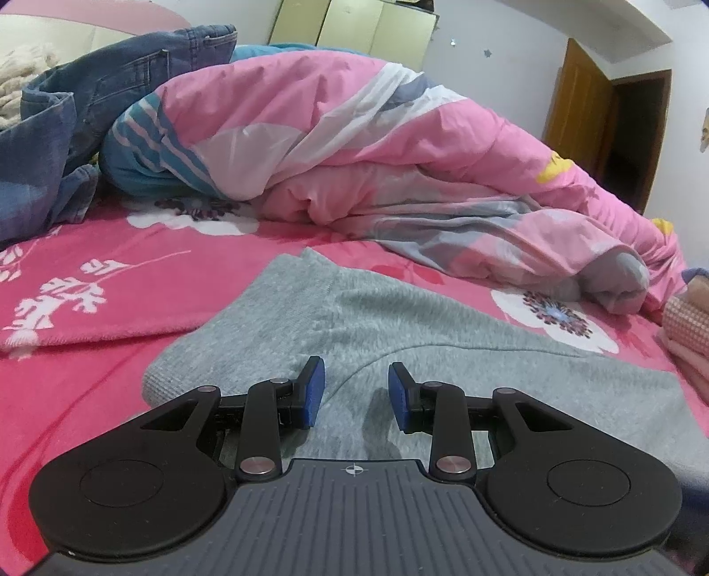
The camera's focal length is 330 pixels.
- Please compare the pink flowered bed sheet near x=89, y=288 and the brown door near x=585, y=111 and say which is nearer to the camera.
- The pink flowered bed sheet is the nearer one.
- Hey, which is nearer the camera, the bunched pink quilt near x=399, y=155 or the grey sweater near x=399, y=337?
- It's the grey sweater.
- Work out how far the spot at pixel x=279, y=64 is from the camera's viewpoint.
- About 13.0 inches from the camera.
